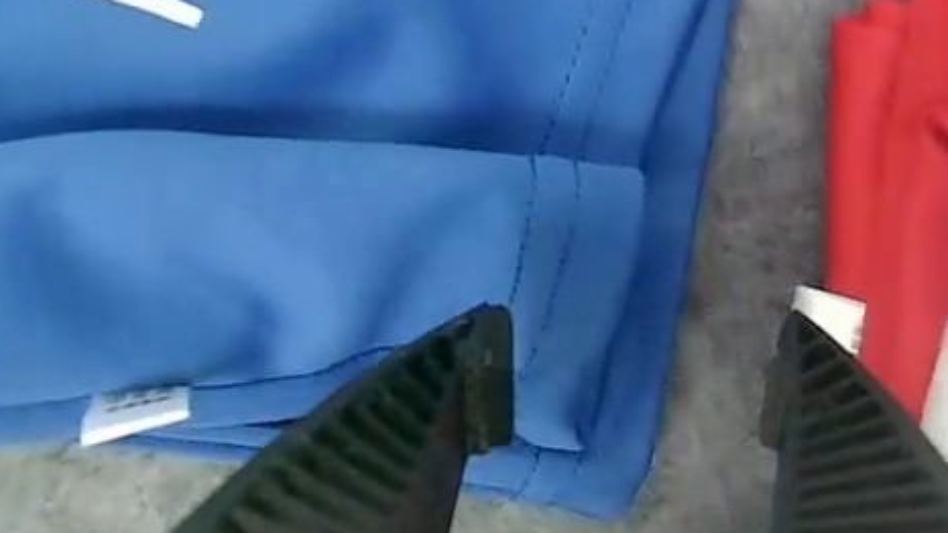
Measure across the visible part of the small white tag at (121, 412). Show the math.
True size ≈ 1.6 cm
Endpoints: (81, 424), (187, 395)
Apparent size = √((187 − 81)² + (424 − 395)²) = 110 px
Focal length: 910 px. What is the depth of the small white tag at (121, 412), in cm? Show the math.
Depth = focal length × true size ÷ apparent size = 910 × 1.6 ÷ 110 = 13.2 cm
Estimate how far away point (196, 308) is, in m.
0.13
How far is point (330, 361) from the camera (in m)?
0.14
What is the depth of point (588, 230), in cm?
14.0
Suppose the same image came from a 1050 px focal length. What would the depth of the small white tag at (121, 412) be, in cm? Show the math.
Depth = focal length × true size ÷ apparent size = 1050 × 1.6 ÷ 110 = 15.3 cm
